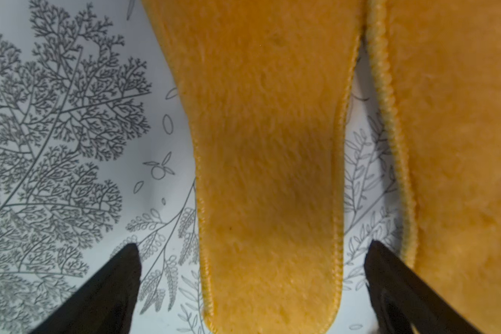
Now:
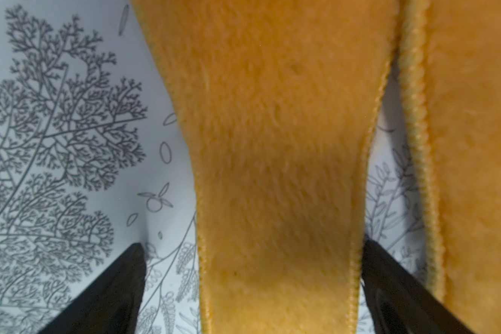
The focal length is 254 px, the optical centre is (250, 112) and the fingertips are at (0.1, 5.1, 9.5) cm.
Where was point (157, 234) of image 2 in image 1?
[161, 200]
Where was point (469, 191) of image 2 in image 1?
[432, 147]
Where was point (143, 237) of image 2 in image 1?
[148, 203]
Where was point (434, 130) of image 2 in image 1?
[399, 93]
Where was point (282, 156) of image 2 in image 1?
[268, 119]
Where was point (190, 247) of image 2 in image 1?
[191, 212]
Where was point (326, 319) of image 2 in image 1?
[314, 273]
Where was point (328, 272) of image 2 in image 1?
[313, 227]
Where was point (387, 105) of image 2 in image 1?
[360, 76]
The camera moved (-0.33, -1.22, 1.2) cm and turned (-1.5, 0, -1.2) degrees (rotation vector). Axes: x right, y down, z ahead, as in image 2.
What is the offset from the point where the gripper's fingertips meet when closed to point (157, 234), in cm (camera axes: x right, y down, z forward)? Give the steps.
Same point in image 1: (161, 200)
Lens distortion: small
Corrected for the turn = (161, 200) rotated by (1.5, 0, 1.2) degrees = (160, 191)
Shift in y = 191 - 234 = -43 px
Pixels from centre = 191 - 112 = 79 px
Depth = (focal length · move down - pixels from centre · move ahead) / shift = (254 · (-1.22) - 79 · 1.2) / (-43) = (-309.88 - 94.8) / (-43) = -404.68 / (-43) = 9.4 cm
Right of the camera ≈ -3.4 cm
Down from the camera ≈ 4.3 cm
Offset = (right, down, depth) - fingertips = (-3.4, 4.3, 9.4) - (0.1, 5.1, 9.5) = (-3.5, -0.8, -0.1) cm
If I closed now, would that point be between the fingertips? maybe
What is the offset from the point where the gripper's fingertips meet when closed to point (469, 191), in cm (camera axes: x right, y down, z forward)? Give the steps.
Same point in image 1: (432, 147)
Lens distortion: small
Corrected for the turn = (432, 147) rotated by (1.5, 0, 1.2) degrees = (431, 144)
Shift in y = 144 - 191 = -47 px
Pixels from centre = 144 - 112 = 32 px
Depth = (focal length · move down - pixels from centre · move ahead) / shift = (254 · (-1.22) - 32 · 1.2) / (-47) = (-309.88 - 38.4) / (-47) = -348.28 / (-47) = 7.4 cm
Right of the camera = (x - centre x) · depth / focal length = (469 - 250) · 7.4 / 254 = 6.4 cm
Down from the camera = (y - centre y) · depth / focal length = (191 - 112) · 7.4 / 254 = 2.3 cm
Offset = (right, down, depth) - fingertips = (6.4, 2.3, 7.4) - (0.1, 5.1, 9.5) = (6.3, -2.8, -2.1) cm
If I closed now, would that point be between the fingertips? no
